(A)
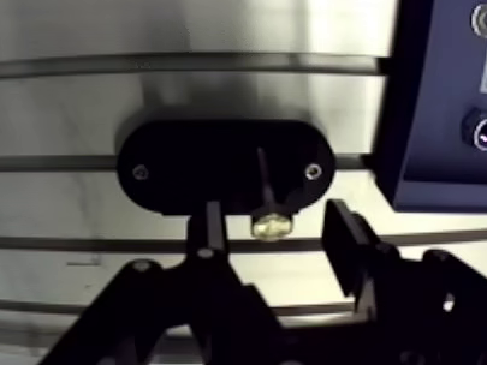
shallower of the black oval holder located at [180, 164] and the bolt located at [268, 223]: The bolt
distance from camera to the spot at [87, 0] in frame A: 0.183 metres
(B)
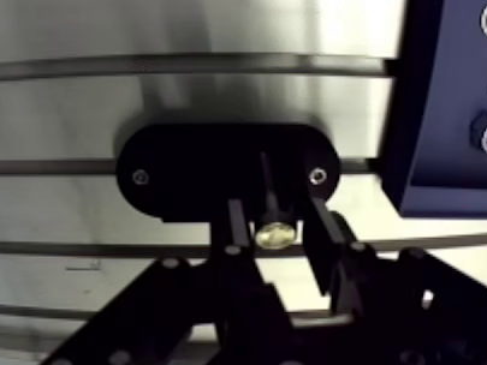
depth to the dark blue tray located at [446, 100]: 0.205 metres
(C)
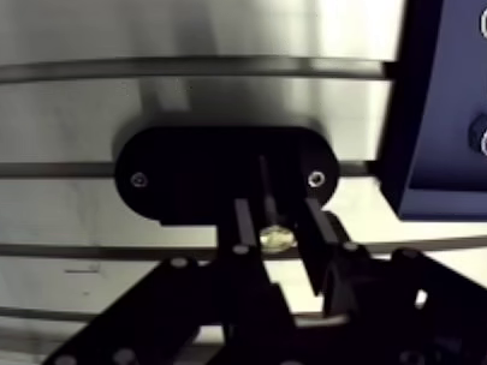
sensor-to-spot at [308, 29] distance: 0.190 metres
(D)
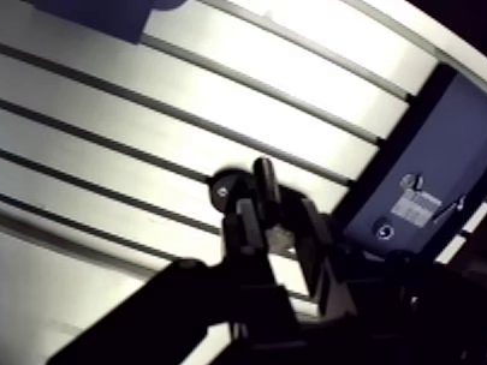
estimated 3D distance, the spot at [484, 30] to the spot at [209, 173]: 1.321 metres
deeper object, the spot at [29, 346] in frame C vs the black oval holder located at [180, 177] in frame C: The spot at [29, 346] in frame C
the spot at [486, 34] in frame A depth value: 0.196 metres
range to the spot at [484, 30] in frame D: 1.315 metres
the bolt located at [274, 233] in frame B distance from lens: 0.181 metres
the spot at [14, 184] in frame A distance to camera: 0.221 metres
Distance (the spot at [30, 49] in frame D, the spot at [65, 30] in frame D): 0.035 metres
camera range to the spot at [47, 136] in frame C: 0.203 metres
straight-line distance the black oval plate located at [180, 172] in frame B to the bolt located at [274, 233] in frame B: 0.052 metres
